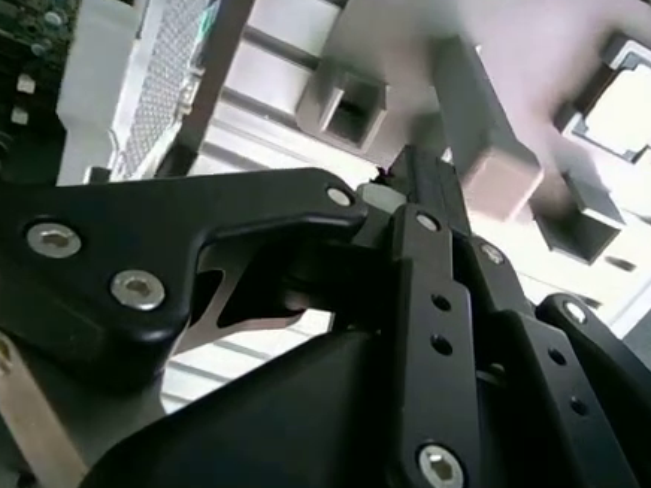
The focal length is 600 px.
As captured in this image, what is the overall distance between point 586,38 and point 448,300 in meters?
0.285

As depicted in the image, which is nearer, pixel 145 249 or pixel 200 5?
pixel 145 249

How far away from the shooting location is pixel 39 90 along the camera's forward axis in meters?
0.330

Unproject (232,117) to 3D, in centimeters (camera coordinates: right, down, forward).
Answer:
(-5.6, -7.8, 36.5)

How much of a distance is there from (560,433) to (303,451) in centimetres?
3.4

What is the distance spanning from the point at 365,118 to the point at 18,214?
267 millimetres

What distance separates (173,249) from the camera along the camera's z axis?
0.084 meters

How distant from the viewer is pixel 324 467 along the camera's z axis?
0.219ft

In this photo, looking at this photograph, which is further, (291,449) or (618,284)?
(618,284)

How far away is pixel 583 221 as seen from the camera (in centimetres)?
37.6

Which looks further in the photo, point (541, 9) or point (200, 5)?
point (541, 9)

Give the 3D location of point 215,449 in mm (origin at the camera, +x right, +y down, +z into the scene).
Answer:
(-11, 21, 64)

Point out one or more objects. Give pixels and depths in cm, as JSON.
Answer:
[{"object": "cpu", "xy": [638, 111], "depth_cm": 32.3}]

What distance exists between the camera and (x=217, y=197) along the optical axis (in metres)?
0.098

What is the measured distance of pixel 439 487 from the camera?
6.2cm

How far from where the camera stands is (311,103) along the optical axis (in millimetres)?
352

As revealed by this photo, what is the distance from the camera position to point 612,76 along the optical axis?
31.6cm
